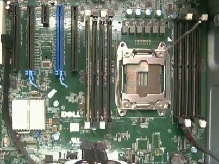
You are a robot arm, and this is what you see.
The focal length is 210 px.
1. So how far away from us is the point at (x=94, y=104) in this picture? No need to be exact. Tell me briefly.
12 inches or so.
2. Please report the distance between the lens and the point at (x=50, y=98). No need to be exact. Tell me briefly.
Depth: 12 inches.
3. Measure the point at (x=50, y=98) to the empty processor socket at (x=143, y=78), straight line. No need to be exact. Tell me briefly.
About 5 inches.
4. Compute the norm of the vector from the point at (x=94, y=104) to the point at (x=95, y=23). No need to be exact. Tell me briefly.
About 4 inches, straight-line.
